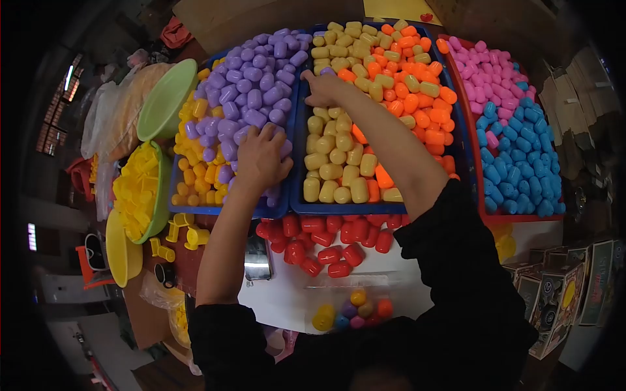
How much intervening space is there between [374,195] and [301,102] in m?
0.252

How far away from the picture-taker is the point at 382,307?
1.115 feet

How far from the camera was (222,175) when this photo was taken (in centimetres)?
40.3

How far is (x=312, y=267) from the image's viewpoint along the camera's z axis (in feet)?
1.318

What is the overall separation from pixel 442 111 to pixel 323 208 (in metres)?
0.316

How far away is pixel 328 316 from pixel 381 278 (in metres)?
0.135

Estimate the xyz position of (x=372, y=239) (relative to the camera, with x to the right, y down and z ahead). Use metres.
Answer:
(0.093, 0.090, 0.392)

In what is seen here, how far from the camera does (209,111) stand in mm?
385

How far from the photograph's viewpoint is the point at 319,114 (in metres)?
0.405

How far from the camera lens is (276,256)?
43.9 cm

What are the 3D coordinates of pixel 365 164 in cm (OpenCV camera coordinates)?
(7.7, -6.0, 38.4)

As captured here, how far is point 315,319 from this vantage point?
13.54 inches

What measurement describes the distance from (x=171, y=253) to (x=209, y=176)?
316 millimetres

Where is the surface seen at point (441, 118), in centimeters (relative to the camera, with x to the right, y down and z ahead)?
(23.8, -15.7, 34.6)

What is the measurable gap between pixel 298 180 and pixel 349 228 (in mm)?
138

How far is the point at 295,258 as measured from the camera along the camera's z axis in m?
0.383

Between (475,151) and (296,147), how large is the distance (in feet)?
1.225

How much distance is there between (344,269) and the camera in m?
0.393

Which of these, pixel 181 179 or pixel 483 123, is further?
pixel 181 179
